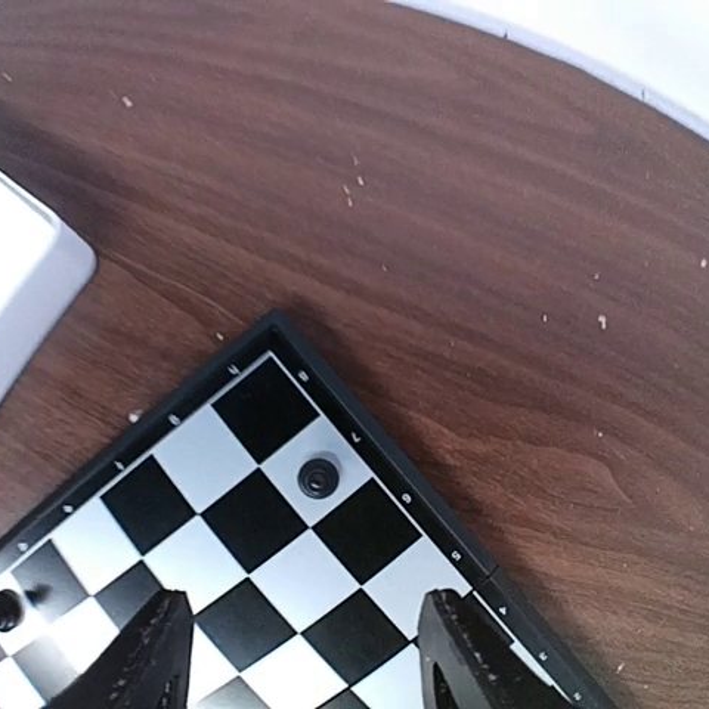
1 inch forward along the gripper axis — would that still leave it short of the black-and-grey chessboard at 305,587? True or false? True.
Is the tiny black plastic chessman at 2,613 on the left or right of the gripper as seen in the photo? Left.
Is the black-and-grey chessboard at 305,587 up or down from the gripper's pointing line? Down.
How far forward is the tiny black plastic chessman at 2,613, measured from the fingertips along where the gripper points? Around 0.052 meters.
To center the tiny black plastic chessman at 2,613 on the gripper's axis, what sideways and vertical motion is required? 0.134 meters left, 0.092 meters down.
